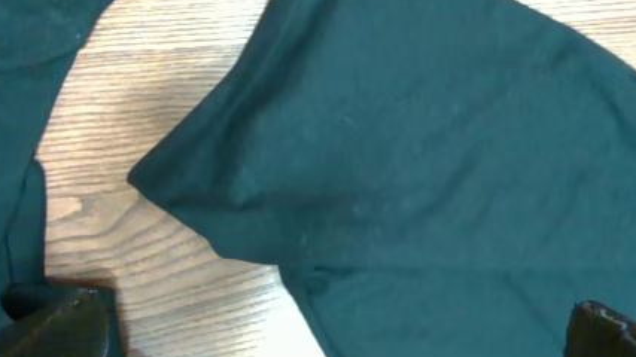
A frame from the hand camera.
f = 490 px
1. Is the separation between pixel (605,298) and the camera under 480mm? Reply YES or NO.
YES
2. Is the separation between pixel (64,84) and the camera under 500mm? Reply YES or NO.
YES
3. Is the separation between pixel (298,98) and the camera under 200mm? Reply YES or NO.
NO
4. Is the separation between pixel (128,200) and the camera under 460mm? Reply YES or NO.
YES
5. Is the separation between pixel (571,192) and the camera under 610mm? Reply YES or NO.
YES
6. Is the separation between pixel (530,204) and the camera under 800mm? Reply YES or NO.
YES
